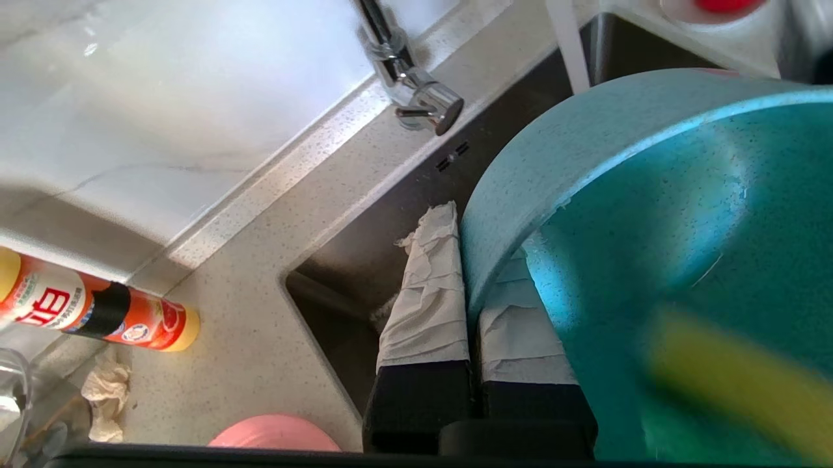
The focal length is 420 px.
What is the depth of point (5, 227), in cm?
38.0
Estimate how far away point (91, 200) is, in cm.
40.7
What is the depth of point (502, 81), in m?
0.495
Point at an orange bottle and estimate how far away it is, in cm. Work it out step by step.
Pixel: (56, 298)
Edge pixels: (85, 335), (102, 278)
Size in pixels = √((102 − 85)² + (335 − 278)²) = 59 px
True size ≈ 5.1 cm
Depth = focal length × true size ÷ size in pixels = 420 × 5.1 ÷ 59 = 36.3 cm
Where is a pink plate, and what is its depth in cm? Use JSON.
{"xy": [267, 431], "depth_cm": 38.6}
